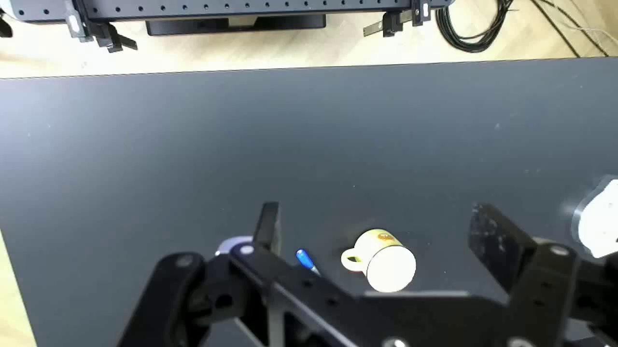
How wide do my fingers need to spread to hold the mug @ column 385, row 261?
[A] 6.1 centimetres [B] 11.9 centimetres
B
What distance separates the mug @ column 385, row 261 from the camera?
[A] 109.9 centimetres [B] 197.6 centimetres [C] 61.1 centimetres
C
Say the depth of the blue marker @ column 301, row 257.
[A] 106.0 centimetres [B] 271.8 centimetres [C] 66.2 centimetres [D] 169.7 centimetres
C
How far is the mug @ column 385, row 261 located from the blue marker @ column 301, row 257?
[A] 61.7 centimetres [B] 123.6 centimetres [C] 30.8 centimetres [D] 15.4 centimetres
D
